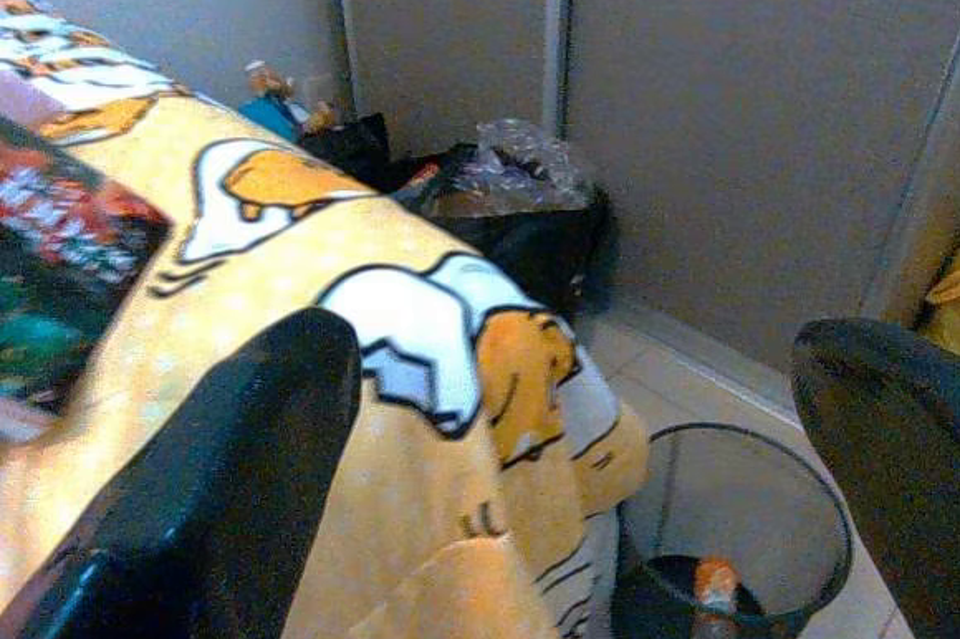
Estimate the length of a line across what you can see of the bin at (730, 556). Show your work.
Physical span ≈ 23.6 cm
Edge pixels: (620, 546), (849, 567)
Apparent span = √((849 - 620)² + (567 - 546)²) = 230 px
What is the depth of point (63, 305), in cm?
36.8
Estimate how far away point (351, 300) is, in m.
0.413
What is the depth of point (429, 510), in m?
0.412
